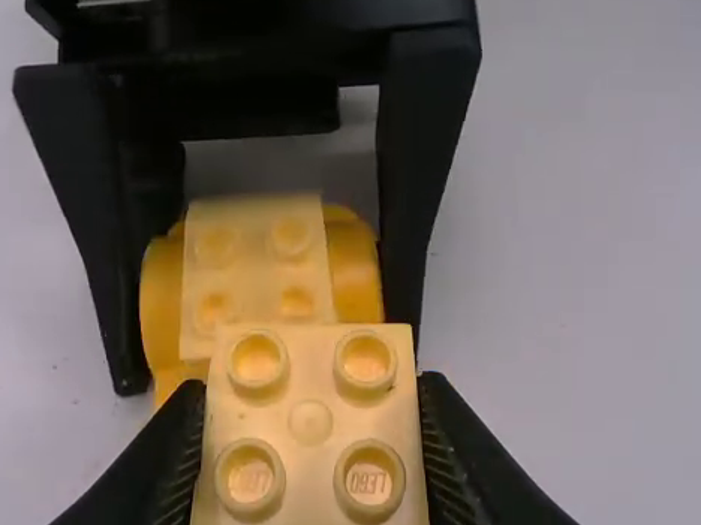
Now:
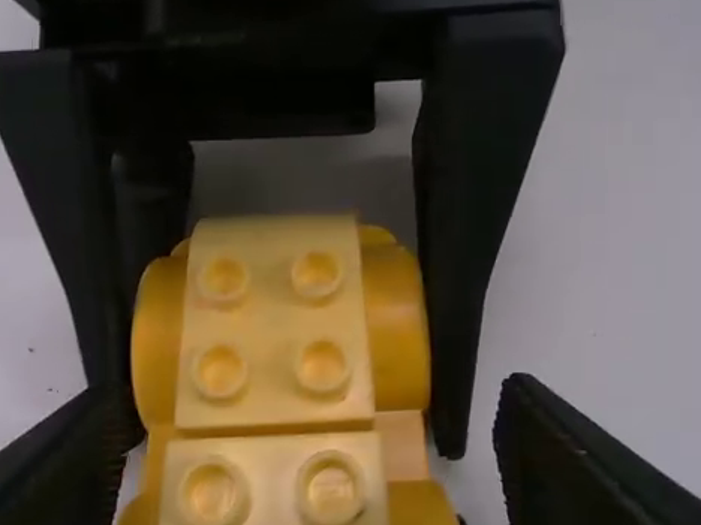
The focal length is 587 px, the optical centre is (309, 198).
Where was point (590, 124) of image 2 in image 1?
[549, 136]
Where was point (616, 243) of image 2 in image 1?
[575, 240]
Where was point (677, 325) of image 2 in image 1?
[629, 310]
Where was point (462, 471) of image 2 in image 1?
hidden
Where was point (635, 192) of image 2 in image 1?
[590, 194]
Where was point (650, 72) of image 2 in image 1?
[601, 86]
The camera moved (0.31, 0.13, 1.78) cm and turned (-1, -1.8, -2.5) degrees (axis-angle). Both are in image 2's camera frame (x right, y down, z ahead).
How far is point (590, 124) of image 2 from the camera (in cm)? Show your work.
Match in image 1: (549, 136)
Lens distortion: small
Without the rotation = (549, 136) rotated by (1, 1.8, 2.5) degrees = (574, 136)
Parallax in x = 574 - 590 = -16 px
Pixels from centre = 574 - 309 = 265 px
Depth = (focal length · move right - pixels from centre · move ahead) / parallax = (587 · 0.31 - 265 · 1.78) / (-16) = (181.97 - 471.7) / (-16) = -289.73 / (-16) = 18.1 cm
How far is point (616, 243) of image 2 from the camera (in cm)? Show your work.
Match in image 1: (575, 240)
Lens distortion: small
Without the rotation = (575, 240) rotated by (1, 1.8, 2.5) degrees = (595, 242)
Parallax in x = 595 - 616 = -21 px
Pixels from centre = 595 - 309 = 286 px
Depth = (focal length · move right - pixels from centre · move ahead) / parallax = (587 · 0.31 - 286 · 1.78) / (-21) = (181.97 - 509.08) / (-21) = -327.11 / (-21) = 15.6 cm
